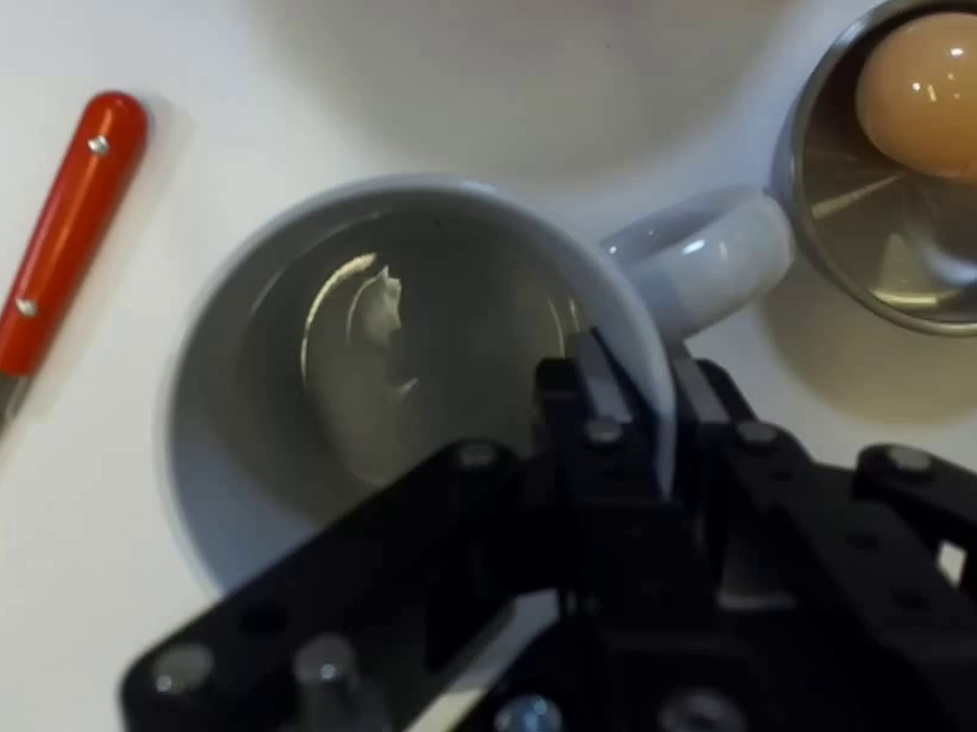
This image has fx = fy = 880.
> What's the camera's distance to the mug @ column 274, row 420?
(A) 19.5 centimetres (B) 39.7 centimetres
A
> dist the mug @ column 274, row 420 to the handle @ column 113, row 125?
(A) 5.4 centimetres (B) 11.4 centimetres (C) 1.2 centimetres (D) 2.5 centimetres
B
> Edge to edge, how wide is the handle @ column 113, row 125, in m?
0.018 metres
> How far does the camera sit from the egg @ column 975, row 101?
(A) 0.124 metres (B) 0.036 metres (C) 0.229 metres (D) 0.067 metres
C
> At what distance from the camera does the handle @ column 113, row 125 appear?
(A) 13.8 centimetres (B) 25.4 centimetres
B
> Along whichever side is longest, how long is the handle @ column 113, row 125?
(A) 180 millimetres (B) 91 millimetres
B
